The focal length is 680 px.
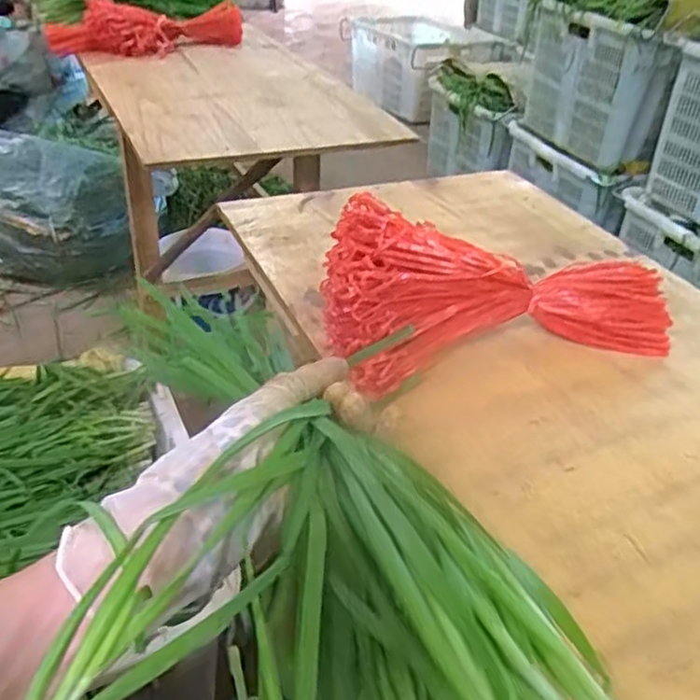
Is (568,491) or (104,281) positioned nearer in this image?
(568,491)

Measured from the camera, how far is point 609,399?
591 millimetres

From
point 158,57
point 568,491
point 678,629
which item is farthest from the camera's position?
point 158,57

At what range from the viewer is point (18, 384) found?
88.5 cm

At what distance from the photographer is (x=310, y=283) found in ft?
2.411

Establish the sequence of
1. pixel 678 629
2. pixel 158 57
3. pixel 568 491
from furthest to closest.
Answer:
1. pixel 158 57
2. pixel 568 491
3. pixel 678 629

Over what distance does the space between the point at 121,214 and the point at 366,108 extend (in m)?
0.806

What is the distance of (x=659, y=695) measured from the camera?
0.379 metres

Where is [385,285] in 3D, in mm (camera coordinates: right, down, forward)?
(30, -55, 573)

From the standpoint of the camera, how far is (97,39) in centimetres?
139.0

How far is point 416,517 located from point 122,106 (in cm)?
112.9

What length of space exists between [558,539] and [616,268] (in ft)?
1.081

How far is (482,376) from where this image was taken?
599 millimetres

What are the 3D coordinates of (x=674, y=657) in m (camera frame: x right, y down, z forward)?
(0.191, 0.181, 0.398)

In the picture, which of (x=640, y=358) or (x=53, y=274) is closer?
(x=640, y=358)

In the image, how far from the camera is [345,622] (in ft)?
1.002

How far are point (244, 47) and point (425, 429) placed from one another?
131.5 cm

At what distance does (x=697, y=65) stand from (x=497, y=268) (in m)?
1.193

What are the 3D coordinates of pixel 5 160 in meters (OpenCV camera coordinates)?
(-0.833, -0.459, 1.631)

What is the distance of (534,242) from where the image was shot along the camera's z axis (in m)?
0.840

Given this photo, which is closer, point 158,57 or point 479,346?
point 479,346

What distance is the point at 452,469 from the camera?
50.9cm

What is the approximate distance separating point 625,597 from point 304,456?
0.246 m
